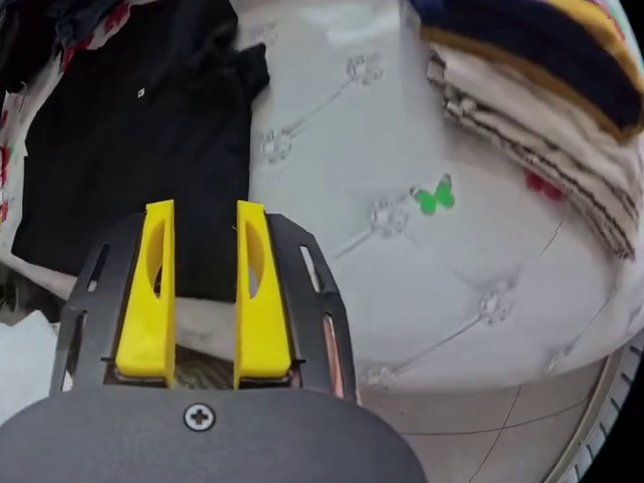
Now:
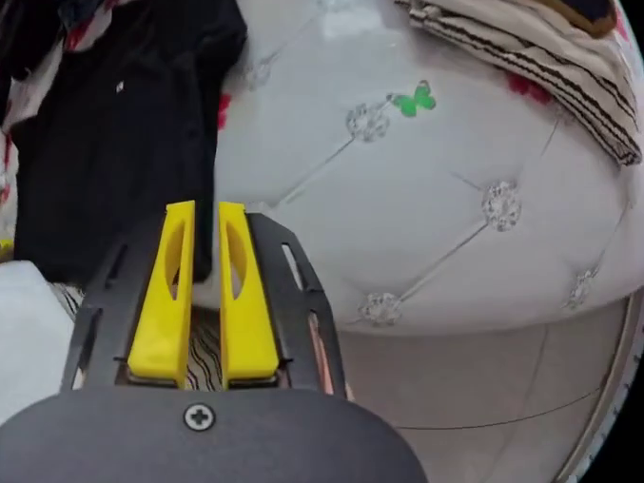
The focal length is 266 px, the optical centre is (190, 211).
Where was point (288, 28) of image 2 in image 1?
[313, 94]
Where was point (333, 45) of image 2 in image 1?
[360, 122]
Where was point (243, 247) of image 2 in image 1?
moved
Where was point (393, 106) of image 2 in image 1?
[414, 201]
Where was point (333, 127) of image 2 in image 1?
[353, 217]
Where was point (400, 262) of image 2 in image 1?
[399, 346]
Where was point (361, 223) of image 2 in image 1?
[370, 312]
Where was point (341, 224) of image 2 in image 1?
[351, 312]
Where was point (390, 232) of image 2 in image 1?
[394, 321]
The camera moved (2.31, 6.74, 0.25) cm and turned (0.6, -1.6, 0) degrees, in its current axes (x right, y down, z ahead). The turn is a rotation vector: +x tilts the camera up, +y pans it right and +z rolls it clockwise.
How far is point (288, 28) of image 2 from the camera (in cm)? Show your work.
Same point in image 1: (313, 94)
Lens distortion: too large to triangulate
Depth by eye ≈ 20.1 cm
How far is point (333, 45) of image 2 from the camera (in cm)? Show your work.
Same point in image 1: (360, 122)
Lens distortion: too large to triangulate
Depth by eye ≈ 17.5 cm
